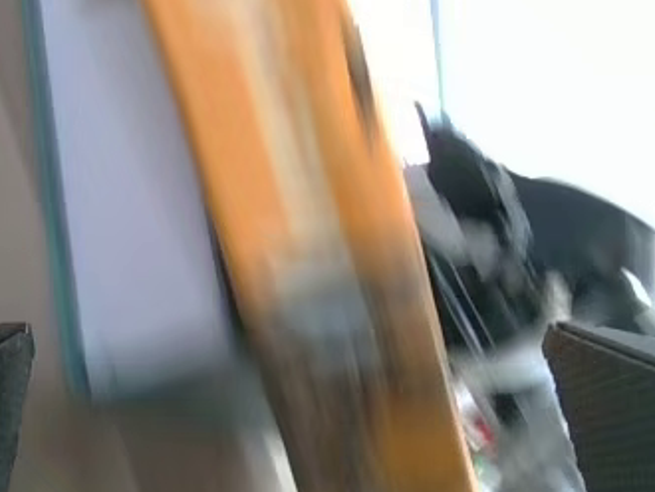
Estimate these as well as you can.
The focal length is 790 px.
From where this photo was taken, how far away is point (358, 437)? ~9.7 cm
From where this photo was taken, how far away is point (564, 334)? ~10.2 cm
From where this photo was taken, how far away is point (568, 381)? ~10.2 cm
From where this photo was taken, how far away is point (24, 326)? ~9.5 cm
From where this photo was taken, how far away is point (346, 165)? ~9.3 cm
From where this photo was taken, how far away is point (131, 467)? ~14.8 cm
